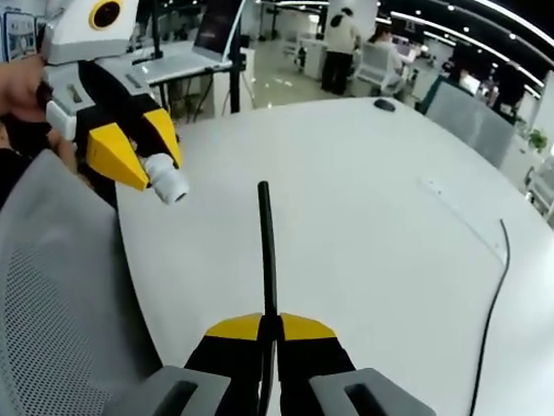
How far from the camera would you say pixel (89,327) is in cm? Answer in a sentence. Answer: The camera is 16.3 cm from pixel (89,327).
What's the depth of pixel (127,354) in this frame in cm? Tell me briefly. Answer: Approximately 18.3 cm.
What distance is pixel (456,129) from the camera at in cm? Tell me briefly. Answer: 80.0 cm, roughly.
